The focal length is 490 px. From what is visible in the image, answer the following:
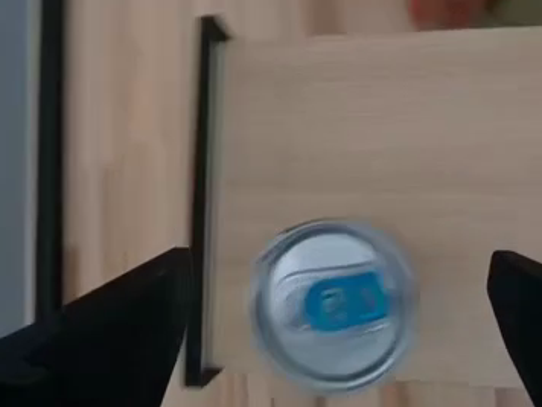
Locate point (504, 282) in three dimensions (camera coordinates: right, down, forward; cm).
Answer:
(4.8, 1.6, 9.8)

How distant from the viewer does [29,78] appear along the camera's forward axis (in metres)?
0.481

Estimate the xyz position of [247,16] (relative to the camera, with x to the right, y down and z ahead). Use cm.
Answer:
(-2.1, -16.9, 44.0)

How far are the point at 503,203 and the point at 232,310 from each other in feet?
0.522

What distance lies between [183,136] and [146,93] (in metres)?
0.054

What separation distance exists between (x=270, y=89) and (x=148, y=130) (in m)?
0.201

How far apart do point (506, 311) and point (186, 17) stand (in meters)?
0.423

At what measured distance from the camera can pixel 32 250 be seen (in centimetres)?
45.0

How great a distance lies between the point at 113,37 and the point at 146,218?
0.174 m

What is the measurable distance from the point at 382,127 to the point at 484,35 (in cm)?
7.5

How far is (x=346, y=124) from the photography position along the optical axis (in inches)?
10.80

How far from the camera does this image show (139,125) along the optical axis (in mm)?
455

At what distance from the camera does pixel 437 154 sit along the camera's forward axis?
0.862 ft

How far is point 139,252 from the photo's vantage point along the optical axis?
44.8 centimetres

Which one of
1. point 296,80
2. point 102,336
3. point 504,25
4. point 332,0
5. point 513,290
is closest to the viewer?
point 102,336

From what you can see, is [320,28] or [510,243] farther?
[320,28]

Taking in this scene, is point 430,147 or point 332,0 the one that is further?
point 332,0

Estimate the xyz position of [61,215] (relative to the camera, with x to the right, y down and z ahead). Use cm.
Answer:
(-19.0, 1.1, 46.1)

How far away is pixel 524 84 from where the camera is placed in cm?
25.4

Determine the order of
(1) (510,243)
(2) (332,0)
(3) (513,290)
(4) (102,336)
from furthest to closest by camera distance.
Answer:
(2) (332,0), (1) (510,243), (3) (513,290), (4) (102,336)

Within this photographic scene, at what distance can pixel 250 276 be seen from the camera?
281mm

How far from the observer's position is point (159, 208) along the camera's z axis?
1.465 feet

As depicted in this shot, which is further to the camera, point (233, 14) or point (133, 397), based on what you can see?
point (233, 14)
